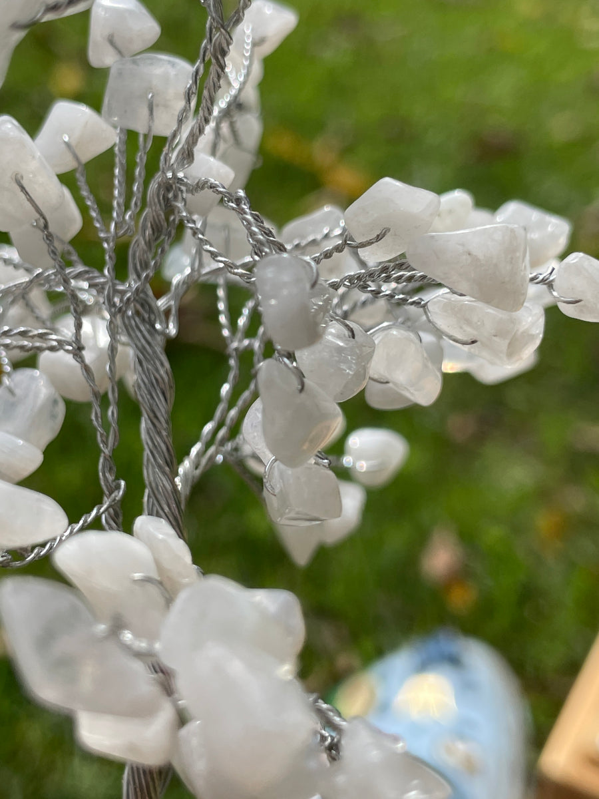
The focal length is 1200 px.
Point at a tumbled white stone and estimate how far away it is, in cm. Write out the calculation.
Pixel: (246, 714)
Edges: (203, 646), (284, 774)
Size in the image = sqrt((284 - 203)**2 + (774 - 646)**2) = 151 px
Physical size ~ 1.0 cm
Depth = focal length * physical size / size in the image = 1200 * 1.0 / 151 = 7.9 cm
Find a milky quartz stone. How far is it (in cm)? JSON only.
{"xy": [230, 622], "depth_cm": 8.2}
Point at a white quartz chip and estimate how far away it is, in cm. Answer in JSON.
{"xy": [478, 263], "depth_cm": 9.6}
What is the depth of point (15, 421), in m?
0.110
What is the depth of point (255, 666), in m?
0.081
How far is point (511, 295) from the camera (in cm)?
9.6
